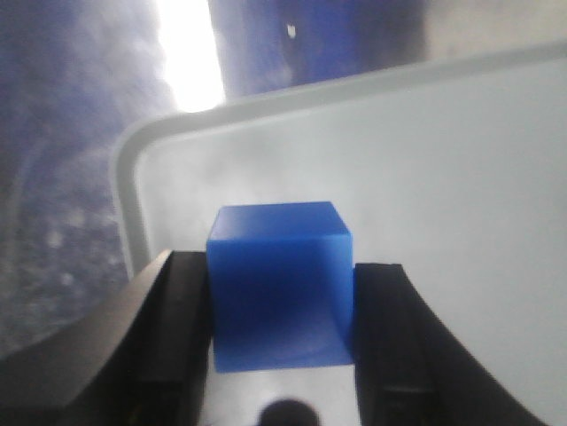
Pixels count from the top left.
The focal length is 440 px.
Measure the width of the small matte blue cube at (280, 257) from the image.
0.03m.
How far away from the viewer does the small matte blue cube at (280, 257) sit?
0.10m.
